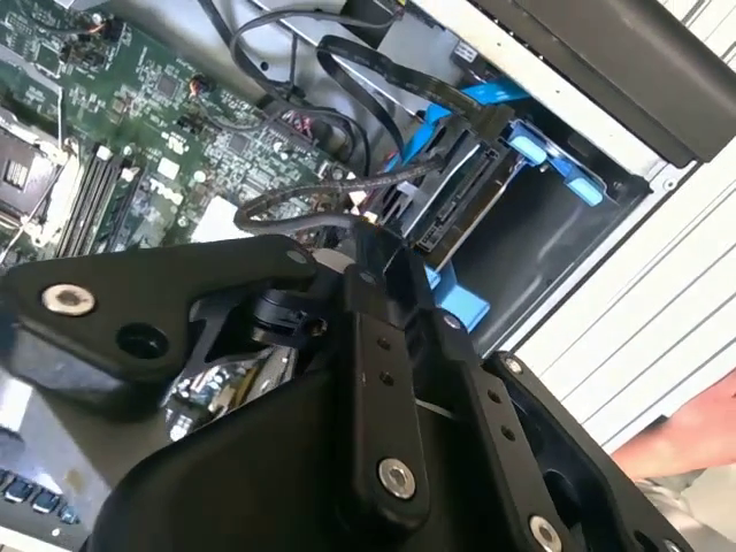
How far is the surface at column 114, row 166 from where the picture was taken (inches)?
Roughly 12.6 inches
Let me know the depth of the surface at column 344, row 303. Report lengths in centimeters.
Roughly 10.5 centimeters
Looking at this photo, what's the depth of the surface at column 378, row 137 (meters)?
Roughly 0.328 meters
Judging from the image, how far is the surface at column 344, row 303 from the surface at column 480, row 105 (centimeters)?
Roughly 9.7 centimeters
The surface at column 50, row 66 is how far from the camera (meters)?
Roughly 0.310 meters
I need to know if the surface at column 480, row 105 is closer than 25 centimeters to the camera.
Yes
